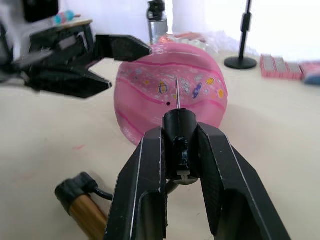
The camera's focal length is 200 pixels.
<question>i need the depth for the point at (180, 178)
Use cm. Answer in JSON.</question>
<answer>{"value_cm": 8.3}</answer>
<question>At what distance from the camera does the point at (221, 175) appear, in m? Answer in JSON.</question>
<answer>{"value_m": 0.061}</answer>
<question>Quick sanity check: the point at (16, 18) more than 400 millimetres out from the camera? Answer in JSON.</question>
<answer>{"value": false}</answer>
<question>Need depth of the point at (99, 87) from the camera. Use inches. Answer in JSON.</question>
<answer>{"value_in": 6.3}</answer>
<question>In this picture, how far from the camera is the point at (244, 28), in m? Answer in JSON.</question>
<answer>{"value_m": 0.547}</answer>
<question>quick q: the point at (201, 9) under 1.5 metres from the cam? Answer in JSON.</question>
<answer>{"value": true}</answer>
